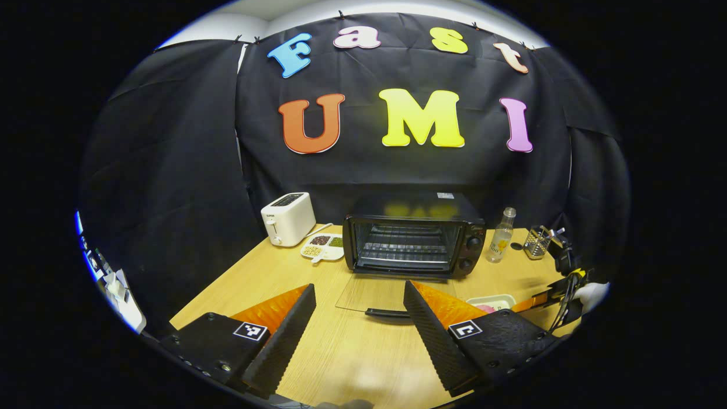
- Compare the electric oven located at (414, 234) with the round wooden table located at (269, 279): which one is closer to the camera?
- the round wooden table
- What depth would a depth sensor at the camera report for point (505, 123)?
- 55.5 cm
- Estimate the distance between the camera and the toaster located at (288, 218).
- 55.4 cm
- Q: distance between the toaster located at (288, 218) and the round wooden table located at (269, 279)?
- 22.3 cm
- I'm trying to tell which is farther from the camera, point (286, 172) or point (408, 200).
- point (286, 172)
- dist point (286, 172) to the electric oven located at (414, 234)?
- 60.7 cm
